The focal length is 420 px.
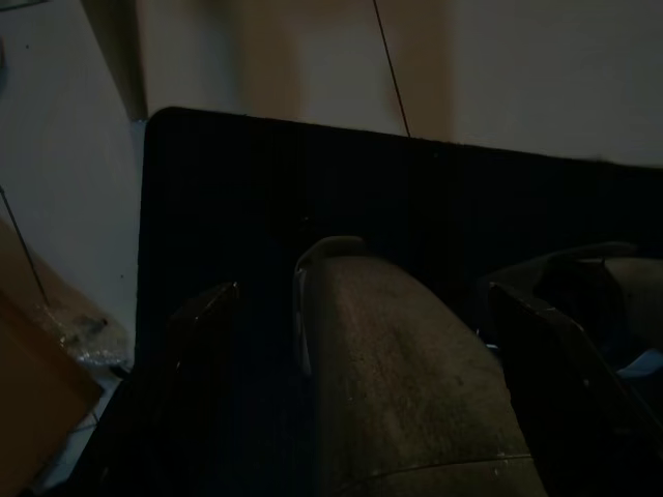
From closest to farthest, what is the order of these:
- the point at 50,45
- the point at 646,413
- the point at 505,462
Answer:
the point at 646,413
the point at 505,462
the point at 50,45

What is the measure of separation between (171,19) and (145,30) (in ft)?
0.12

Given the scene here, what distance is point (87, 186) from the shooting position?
551 mm

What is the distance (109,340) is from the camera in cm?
57.2

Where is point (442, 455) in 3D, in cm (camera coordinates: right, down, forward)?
(2.7, 4.9, 9.8)

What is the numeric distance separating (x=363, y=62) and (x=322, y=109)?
0.311 feet

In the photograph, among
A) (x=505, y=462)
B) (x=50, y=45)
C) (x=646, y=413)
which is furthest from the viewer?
(x=50, y=45)

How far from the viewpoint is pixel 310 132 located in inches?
23.25

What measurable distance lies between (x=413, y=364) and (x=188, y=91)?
0.54 m

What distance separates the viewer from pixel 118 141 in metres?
0.55

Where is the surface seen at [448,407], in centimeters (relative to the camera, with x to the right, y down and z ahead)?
(3.2, 4.3, 11.1)

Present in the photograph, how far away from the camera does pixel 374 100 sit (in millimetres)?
613

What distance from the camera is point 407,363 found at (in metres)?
0.13

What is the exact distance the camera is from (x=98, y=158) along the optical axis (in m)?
0.55

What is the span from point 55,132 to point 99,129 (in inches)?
2.15

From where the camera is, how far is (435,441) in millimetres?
102

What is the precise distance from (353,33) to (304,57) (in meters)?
0.09

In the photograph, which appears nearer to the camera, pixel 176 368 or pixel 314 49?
pixel 176 368

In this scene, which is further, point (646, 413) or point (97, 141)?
point (97, 141)

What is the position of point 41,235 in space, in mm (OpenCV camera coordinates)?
(-380, -17, 543)

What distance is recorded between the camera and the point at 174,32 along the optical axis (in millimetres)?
551

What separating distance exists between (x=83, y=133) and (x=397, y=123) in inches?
17.06

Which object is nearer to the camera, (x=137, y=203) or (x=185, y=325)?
(x=185, y=325)
